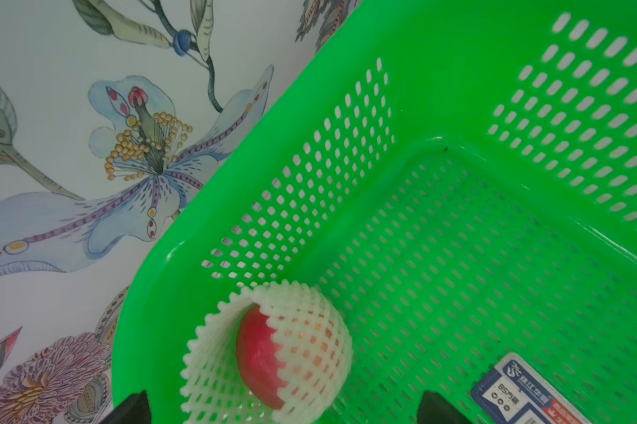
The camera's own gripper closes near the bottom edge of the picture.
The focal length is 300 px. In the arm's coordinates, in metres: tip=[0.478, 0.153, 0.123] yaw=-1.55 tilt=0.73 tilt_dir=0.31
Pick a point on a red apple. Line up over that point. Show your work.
Red apple: at (249, 358)
Going straight down, the gripper lands at: (311, 378)
Offset right in the picture ≈ -0.032 m
Offset up in the picture ≈ 0.008 m
Picture right, in the arm's axes = (cos(yaw), sin(yaw)) = (cos(-1.55), sin(-1.55)) = (0.021, -1.000)
Picture up, in the arm's axes = (-sin(yaw), cos(yaw)) = (1.000, 0.021)
Move = offset right × picture right + offset up × picture up = -0.032 × (0.021, -1.000) + 0.008 × (1.000, 0.021) = (0.007, 0.032) m
Target = tip + move = (0.478, 0.153) + (0.007, 0.032) = (0.485, 0.185) m
Length of the move = √(0.007² + 0.032²) = 0.033 m
Lined up before the move (within 0.02 m)? 0.033 ≥ 0.02, so no
